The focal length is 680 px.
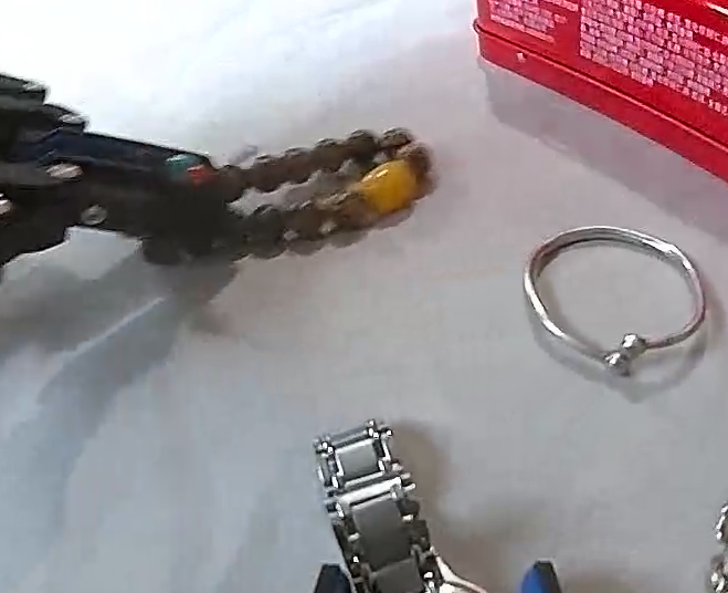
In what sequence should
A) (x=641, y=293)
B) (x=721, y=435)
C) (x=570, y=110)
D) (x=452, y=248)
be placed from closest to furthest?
(x=721, y=435) → (x=641, y=293) → (x=452, y=248) → (x=570, y=110)

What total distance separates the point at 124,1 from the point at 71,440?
0.342 metres

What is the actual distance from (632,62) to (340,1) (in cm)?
17.0

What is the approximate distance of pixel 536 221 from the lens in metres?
0.183

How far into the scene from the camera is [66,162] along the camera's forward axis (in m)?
0.162

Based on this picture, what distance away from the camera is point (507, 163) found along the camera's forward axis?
20.4cm

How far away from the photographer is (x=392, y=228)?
0.191 m

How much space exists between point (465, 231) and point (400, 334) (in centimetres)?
3.9

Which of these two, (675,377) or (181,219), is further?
(181,219)

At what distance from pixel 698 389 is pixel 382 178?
0.339 ft

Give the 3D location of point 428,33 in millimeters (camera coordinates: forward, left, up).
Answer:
(274, -25, 113)

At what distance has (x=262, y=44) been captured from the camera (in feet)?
0.968

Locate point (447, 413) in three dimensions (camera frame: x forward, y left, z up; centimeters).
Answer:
(14.6, -1.8, -2.5)

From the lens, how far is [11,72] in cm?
36.6

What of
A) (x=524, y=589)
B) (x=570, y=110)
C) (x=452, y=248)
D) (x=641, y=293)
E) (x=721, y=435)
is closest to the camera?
(x=524, y=589)

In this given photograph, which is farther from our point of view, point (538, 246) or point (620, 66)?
point (620, 66)

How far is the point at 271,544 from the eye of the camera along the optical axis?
132 millimetres

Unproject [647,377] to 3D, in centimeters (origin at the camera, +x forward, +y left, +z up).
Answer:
(14.3, -6.4, -1.7)

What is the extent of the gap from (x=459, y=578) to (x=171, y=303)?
0.368ft

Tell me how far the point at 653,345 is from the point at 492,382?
38 millimetres

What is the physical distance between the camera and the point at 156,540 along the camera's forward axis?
0.450ft

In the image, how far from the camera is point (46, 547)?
14.0 cm

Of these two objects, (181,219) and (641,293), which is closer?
(641,293)
